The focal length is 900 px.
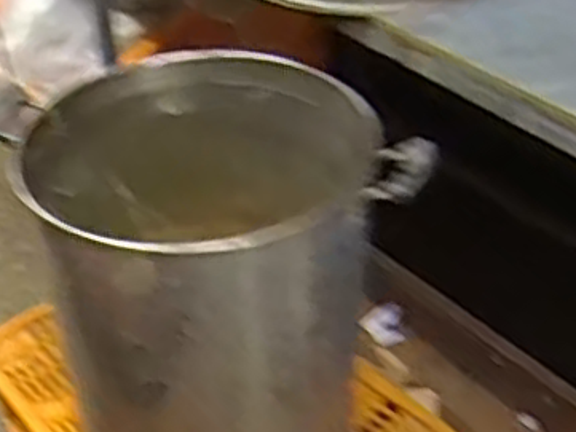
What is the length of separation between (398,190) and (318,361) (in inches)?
9.40

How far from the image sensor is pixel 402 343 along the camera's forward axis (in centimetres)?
193.9

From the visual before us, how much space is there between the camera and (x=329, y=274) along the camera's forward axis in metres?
0.983

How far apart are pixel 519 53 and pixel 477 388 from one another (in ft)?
3.448

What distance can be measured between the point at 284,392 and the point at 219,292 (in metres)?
0.180

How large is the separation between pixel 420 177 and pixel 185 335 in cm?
27.9

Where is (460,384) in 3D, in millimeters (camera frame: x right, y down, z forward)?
(347, 348, 1863)

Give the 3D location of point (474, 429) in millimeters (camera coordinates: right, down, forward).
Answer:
(357, 416, 1759)

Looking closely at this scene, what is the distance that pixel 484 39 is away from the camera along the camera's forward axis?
965mm

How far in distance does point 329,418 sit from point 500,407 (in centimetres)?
67.1

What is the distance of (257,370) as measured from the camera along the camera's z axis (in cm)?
98.3

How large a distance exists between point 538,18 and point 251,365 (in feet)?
1.502

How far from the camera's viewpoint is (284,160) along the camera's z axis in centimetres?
115.9

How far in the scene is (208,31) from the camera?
72.89 inches

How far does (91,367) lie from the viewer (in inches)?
40.78

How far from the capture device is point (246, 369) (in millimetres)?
977

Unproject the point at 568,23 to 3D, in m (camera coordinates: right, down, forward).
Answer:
(0.273, -0.186, 0.959)

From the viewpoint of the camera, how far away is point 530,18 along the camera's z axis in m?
0.964
